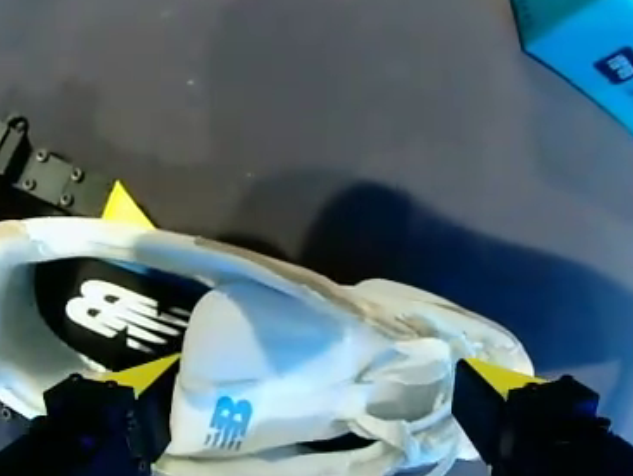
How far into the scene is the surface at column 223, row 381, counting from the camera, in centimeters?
10 centimeters
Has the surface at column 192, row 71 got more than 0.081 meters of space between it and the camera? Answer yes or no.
Yes
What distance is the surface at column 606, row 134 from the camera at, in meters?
0.34 meters
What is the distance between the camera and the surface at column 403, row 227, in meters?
0.23 meters
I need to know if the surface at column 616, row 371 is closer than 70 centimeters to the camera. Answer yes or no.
Yes
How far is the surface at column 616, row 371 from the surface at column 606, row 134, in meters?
0.29 meters
